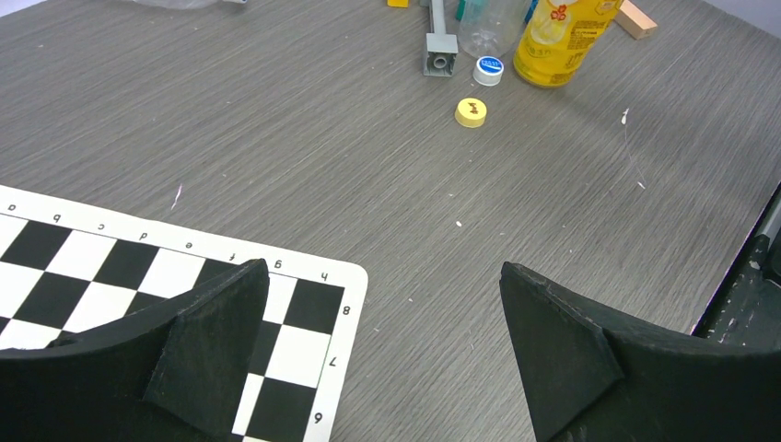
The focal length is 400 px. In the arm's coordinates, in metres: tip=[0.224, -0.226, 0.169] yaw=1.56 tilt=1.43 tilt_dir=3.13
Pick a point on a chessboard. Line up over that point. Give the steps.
Chessboard: at (96, 262)
Where the gripper would land: (373, 363)
Offset right in the image ≈ -0.214 m
Offset up in the image ≈ 0.070 m
Image right, in the arm's axes = (cos(yaw), sin(yaw)) = (cos(1.56), sin(1.56)) = (0.011, 1.000)
Image up, in the arm's axes = (-sin(yaw), cos(yaw)) = (-1.000, 0.011)
Move = offset right * image right + offset up * image up = -0.214 * (0.011, 1.000) + 0.070 * (-1.000, 0.011) = (-0.072, -0.213) m
Target = tip + move = (0.224, -0.226) + (-0.072, -0.213) = (0.152, -0.439) m
Length of the move = sqrt((-0.072)^2 + (-0.213)^2) = 0.225 m
Already lined up (within 0.02 m)? 0.225 >= 0.02, so no
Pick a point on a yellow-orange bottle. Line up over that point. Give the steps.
Yellow-orange bottle: at (570, 22)
Where the gripper would land: (373, 363)
Offset right in the image ≈ 0.172 m
Offset up in the image ≈ 0.284 m
Image right, in the arm's axes = (cos(yaw), sin(yaw)) = (cos(1.56), sin(1.56)) = (0.011, 1.000)
Image up, in the arm's axes = (-sin(yaw), cos(yaw)) = (-1.000, 0.011)
Move = offset right * image right + offset up * image up = 0.172 * (0.011, 1.000) + 0.284 * (-1.000, 0.011) = (-0.282, 0.175) m
Target = tip + move = (0.224, -0.226) + (-0.282, 0.175) = (-0.058, -0.051) m
Length of the move = sqrt((-0.282)^2 + 0.175^2) = 0.332 m
Already lined up (within 0.02 m)? 0.332 >= 0.02, so no
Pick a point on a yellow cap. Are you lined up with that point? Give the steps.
Yellow cap: at (470, 110)
Where the gripper would land: (373, 363)
Offset right in the image ≈ 0.088 m
Offset up in the image ≈ 0.237 m
Image right, in the arm's axes = (cos(yaw), sin(yaw)) = (cos(1.56), sin(1.56)) = (0.011, 1.000)
Image up, in the arm's axes = (-sin(yaw), cos(yaw)) = (-1.000, 0.011)
Move = offset right * image right + offset up * image up = 0.088 * (0.011, 1.000) + 0.237 * (-1.000, 0.011) = (-0.236, 0.091) m
Target = tip + move = (0.224, -0.226) + (-0.236, 0.091) = (-0.012, -0.135) m
Length of the move = sqrt((-0.236)^2 + 0.091^2) = 0.253 m
Lined up (within 0.02 m)? 0.253 >= 0.02, so no
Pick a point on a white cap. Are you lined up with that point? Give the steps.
White cap: at (489, 68)
Where the gripper would land: (373, 363)
Offset right in the image ≈ 0.115 m
Offset up in the image ≈ 0.295 m
Image right, in the arm's axes = (cos(yaw), sin(yaw)) = (cos(1.56), sin(1.56)) = (0.011, 1.000)
Image up, in the arm's axes = (-sin(yaw), cos(yaw)) = (-1.000, 0.011)
Move = offset right * image right + offset up * image up = 0.115 * (0.011, 1.000) + 0.295 * (-1.000, 0.011) = (-0.294, 0.118) m
Target = tip + move = (0.224, -0.226) + (-0.294, 0.118) = (-0.070, -0.108) m
Length of the move = sqrt((-0.294)^2 + 0.118^2) = 0.317 m
Lined up (within 0.02 m)? 0.317 >= 0.02, so no
